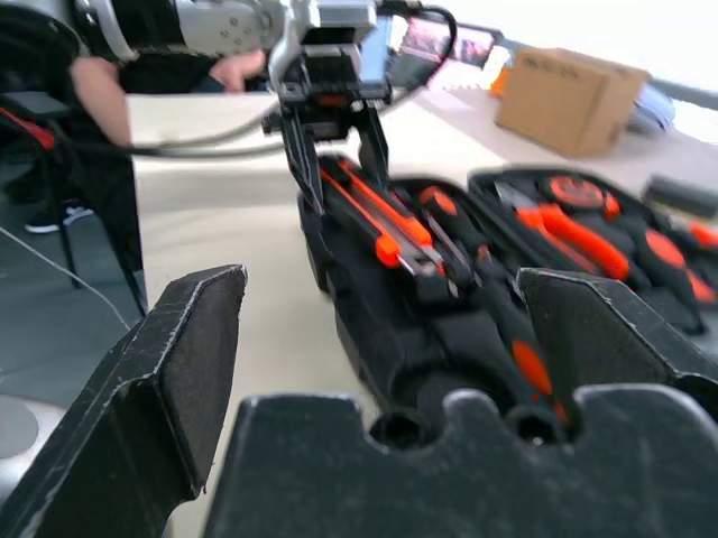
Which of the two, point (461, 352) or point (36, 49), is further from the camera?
point (36, 49)
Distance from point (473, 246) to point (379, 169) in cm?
9
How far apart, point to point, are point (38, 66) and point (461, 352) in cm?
34
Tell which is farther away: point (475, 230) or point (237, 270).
point (475, 230)
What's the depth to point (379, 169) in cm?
32
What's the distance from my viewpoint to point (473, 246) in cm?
31
